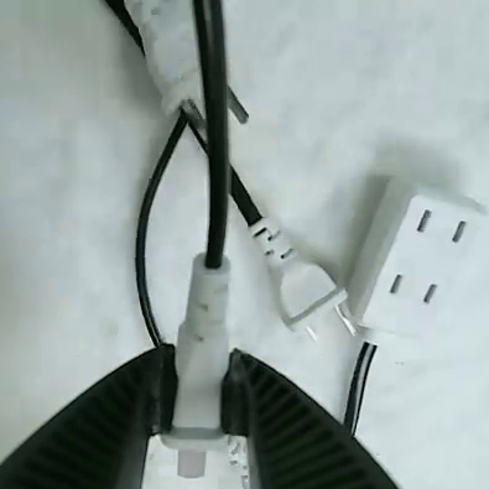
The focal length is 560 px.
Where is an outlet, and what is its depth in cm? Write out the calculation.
Pixel: (422, 232)
Endpoints: (364, 245), (453, 283)
Span in pixels = sqrt((453 - 364)^2 + (283 - 245)^2) = 97 px
Physical span ≈ 3.1 cm
Depth = focal length * physical span / span in pixels = 560 * 3.1 / 97 = 17.9 cm
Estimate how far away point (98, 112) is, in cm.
18.2
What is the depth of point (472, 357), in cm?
21.8
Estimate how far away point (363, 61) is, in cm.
17.9
